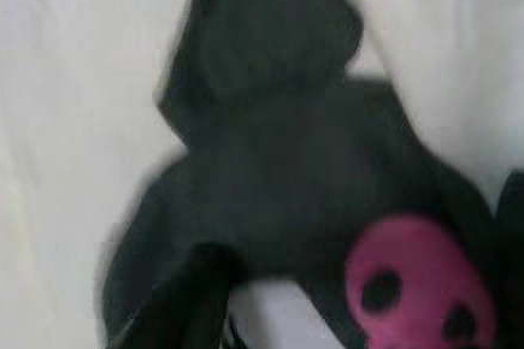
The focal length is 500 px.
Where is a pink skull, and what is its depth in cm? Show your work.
Location: (417, 297)
Opposite edges: (353, 318), (475, 267)
Size in pixels = √((475 - 353)² + (318 - 267)²) = 132 px
Actual size ≈ 2.5 cm
Depth = focal length · actual size / size in pixels = 500 · 2.5 / 132 = 9.5 cm
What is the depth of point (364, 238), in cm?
9.4
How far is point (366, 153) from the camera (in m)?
0.10
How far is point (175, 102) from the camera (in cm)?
12.8
